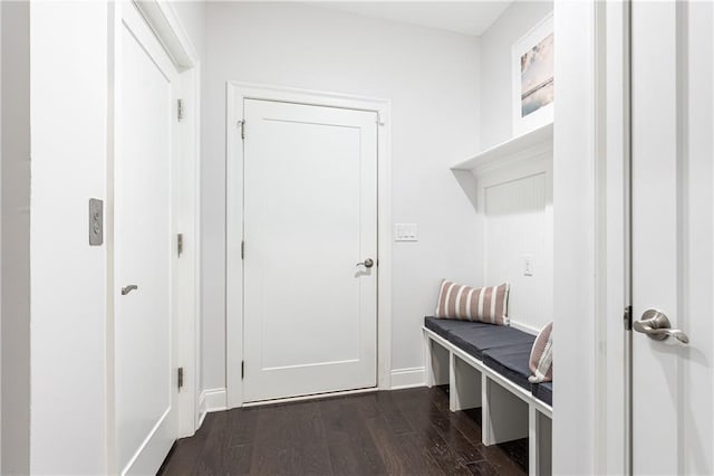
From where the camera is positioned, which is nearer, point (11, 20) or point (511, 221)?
point (11, 20)

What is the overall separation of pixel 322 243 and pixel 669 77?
1866 mm

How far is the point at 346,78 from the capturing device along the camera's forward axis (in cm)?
232

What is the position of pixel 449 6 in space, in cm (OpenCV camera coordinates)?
(67, -167, 227)

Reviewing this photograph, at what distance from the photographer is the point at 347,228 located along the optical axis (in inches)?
91.2

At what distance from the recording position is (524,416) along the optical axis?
1.79 m

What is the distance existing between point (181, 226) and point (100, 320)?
37.8 inches

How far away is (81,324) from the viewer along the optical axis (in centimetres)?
81

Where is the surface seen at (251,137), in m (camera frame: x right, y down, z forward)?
(-0.72, -0.68, 2.15)

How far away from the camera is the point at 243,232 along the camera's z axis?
2.14 metres

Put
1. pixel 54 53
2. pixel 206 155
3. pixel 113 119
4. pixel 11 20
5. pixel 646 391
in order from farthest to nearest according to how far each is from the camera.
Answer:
pixel 206 155
pixel 113 119
pixel 646 391
pixel 54 53
pixel 11 20

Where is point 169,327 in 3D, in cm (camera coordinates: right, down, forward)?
(-98, 47, 164)

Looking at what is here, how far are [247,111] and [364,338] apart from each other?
1808 millimetres

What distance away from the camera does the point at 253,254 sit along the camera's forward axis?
85.0 inches

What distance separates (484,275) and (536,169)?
937 mm

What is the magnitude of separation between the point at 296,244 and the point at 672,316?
1898 mm

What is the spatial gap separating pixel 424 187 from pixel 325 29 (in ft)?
4.47

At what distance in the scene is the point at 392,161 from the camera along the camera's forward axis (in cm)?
242

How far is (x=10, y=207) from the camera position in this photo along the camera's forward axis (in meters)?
0.58

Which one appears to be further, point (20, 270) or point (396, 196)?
point (396, 196)

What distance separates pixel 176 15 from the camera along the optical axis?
4.92 feet

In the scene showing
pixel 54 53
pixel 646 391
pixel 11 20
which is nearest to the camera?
pixel 11 20

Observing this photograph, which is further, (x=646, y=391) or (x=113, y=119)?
(x=113, y=119)
